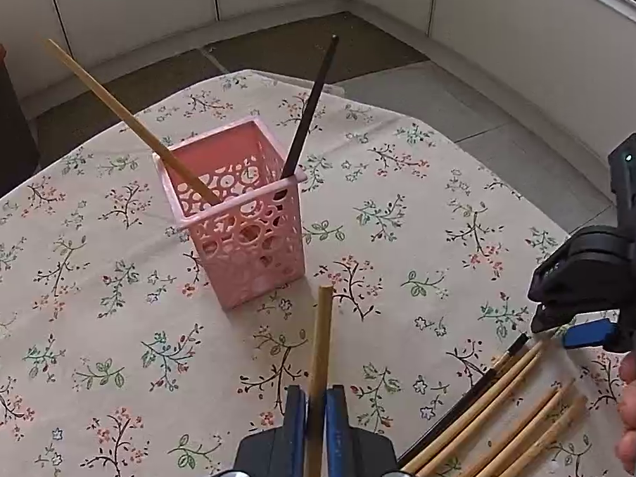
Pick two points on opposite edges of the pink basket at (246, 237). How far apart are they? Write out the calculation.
Real span ≈ 12.1 cm
Edge pixels: (210, 130), (280, 286)
Apparent span = sqrt((280 - 210)^2 + (286 - 130)^2) = 171 px
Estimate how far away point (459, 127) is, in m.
0.859
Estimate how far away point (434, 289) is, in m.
0.321
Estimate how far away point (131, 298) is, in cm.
31.9
